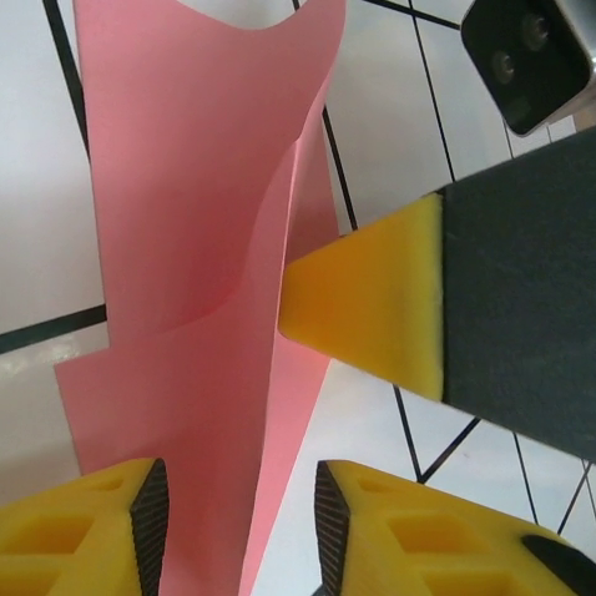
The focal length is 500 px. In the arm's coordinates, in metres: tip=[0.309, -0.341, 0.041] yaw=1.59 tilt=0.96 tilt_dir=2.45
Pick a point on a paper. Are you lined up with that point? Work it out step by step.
Paper: at (207, 152)
Spot straight below the gripper: (149, 467)
Error right in the image ≈ 0.015 m
Error up in the image ≈ 0.085 m
Image right, in the arm's axes = (cos(yaw), sin(yaw)) = (cos(1.59), sin(1.59)) = (-0.019, 1.000)
Image up, in the arm's axes = (-sin(yaw), cos(yaw)) = (-1.000, -0.019)
Move = error right × image right + error up × image up = 0.015 × (-0.019, 1.000) + 0.085 × (-1.000, -0.019) = (-0.085, 0.013) m
Goal = tip + move = (0.309, -0.341) + (-0.085, 0.013) = (0.224, -0.328) m
Length of the move = √((-0.085)² + 0.013²) = 0.086 m
Lined up (within 0.02 m)? 0.086 ≥ 0.02, so no
